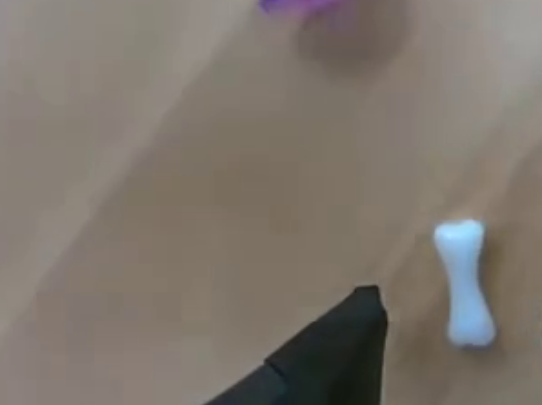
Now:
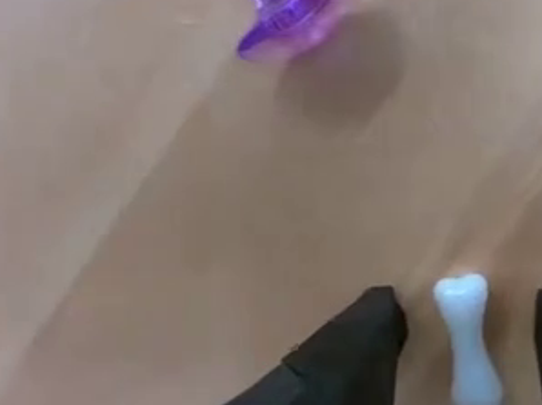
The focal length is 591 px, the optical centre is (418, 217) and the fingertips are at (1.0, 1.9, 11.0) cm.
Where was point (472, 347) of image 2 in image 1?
[468, 287]
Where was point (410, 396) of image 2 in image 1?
[409, 331]
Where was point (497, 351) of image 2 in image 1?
[487, 293]
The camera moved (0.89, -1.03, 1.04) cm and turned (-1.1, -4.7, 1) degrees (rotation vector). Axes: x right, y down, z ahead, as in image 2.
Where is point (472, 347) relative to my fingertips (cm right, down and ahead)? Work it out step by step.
In image 1: (468, 287)
Lens distortion: small
With the camera's turn undone = (468, 287) rotated by (1.1, 4.7, -1) degrees = (518, 275)
Parallax in y = 275 - 347 = -72 px
Pixels from centre = 275 - 217 = 58 px
Depth = (focal length × move down - pixels from centre × move ahead) / parallax = (591 × (-1.03) - 58 × 1.04) / (-72) = (-608.73 - 60.32) / (-72) = -669.05 / (-72) = 9.3 cm
Right of the camera = (x - centre x) × depth / focal length = (472 - 418) × 9.3 / 591 = 0.8 cm
Down from the camera = (y - centre y) × depth / focal length = (347 - 217) × 9.3 / 591 = 2.0 cm
From the fingertips = (right, down, depth) - fingertips = (0.8, 2.0, 9.3) - (1.0, 1.9, 11.0) = (-0.2, 0.1, -1.7) cm
If I closed now, would that point be between the fingertips? yes
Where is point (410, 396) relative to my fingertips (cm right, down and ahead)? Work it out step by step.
In image 1: (409, 331)
Lens distortion: small
With the camera's turn undone = (409, 331) rotated by (1.1, 4.7, -1) degrees = (459, 319)
Parallax in y = 319 - 396 = -77 px
Pixels from centre = 319 - 217 = 102 px
Depth = (focal length × move down - pixels from centre × move ahead) / parallax = (591 × (-1.03) - 102 × 1.04) / (-77) = (-608.73 - 106.08) / (-77) = -714.81 / (-77) = 9.3 cm
Right of the camera = (x - centre x) × depth / focal length = (410 - 418) × 9.3 / 591 = -0.1 cm
Down from the camera = (y - centre y) × depth / focal length = (396 - 217) × 9.3 / 591 = 2.8 cm
From the fingertips = (right, down, depth) - fingertips = (-0.1, 2.8, 9.3) - (1.0, 1.9, 11.0) = (-1.1, 0.9, -1.7) cm
If I closed now, would that point be between the fingertips? yes
